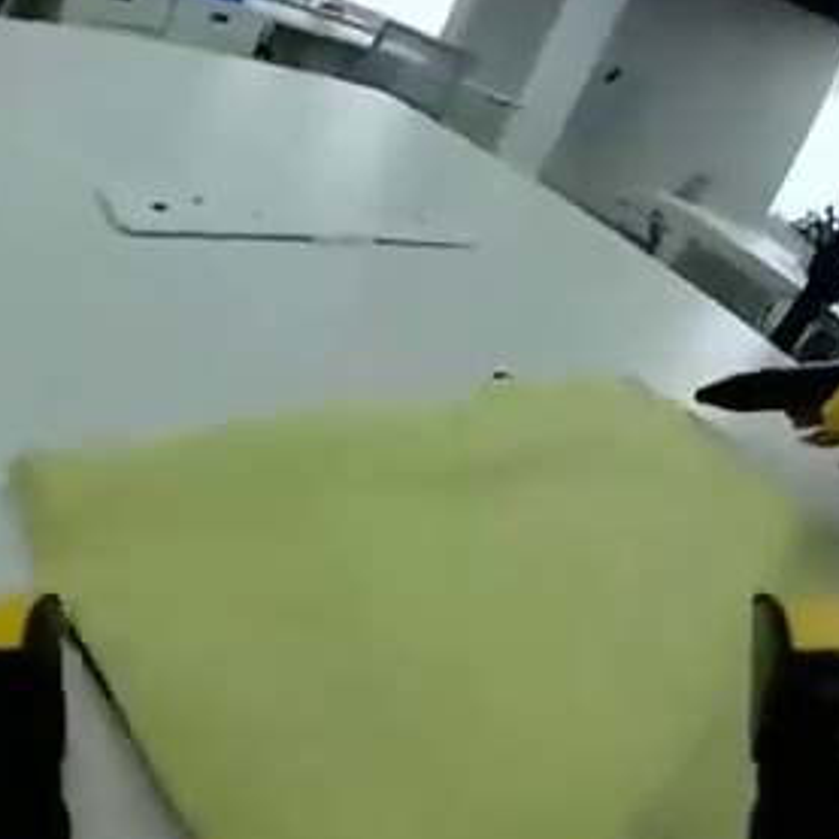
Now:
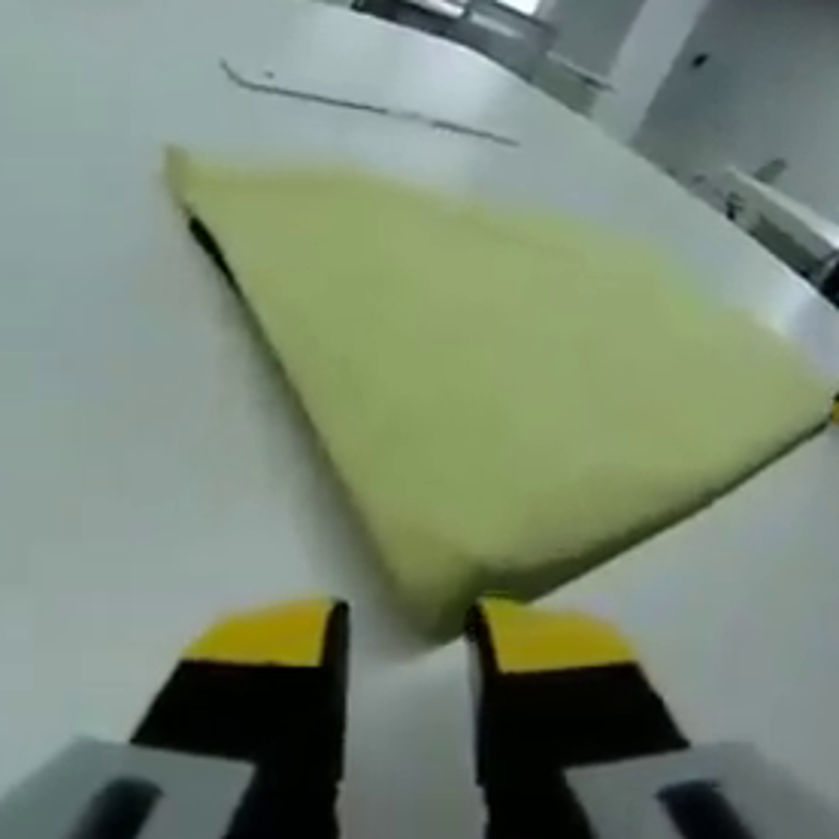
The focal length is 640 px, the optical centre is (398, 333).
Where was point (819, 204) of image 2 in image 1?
[742, 216]
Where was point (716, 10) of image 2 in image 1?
[629, 24]
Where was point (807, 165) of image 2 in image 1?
[729, 178]
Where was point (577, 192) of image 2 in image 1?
[546, 310]
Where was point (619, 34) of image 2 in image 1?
[531, 55]
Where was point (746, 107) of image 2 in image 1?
[661, 120]
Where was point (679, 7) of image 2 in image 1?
[592, 24]
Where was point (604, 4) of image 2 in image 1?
[514, 24]
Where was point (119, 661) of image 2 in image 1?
out of view
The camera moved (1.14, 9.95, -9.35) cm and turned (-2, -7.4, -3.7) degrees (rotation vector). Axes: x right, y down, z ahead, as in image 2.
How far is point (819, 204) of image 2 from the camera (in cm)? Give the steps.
Match in image 1: (742, 216)
Lens distortion: too large to triangulate
Depth ≈ 416.4 cm
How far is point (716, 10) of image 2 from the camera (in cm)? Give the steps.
Match in image 1: (629, 24)
Lens distortion: too large to triangulate
Depth ≈ 459.9 cm
